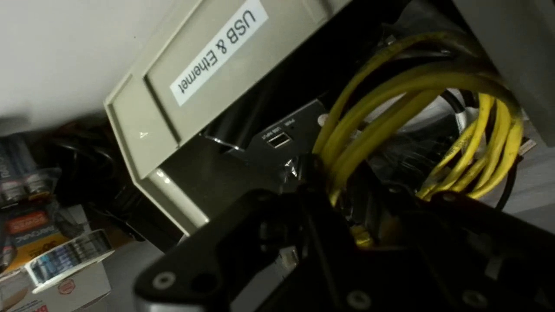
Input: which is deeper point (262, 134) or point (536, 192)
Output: point (536, 192)
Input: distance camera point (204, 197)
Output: 21.3 cm
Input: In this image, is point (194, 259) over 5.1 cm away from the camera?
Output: yes
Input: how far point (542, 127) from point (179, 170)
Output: 18.5 cm
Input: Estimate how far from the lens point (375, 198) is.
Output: 13.2 cm
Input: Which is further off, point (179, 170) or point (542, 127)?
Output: point (179, 170)
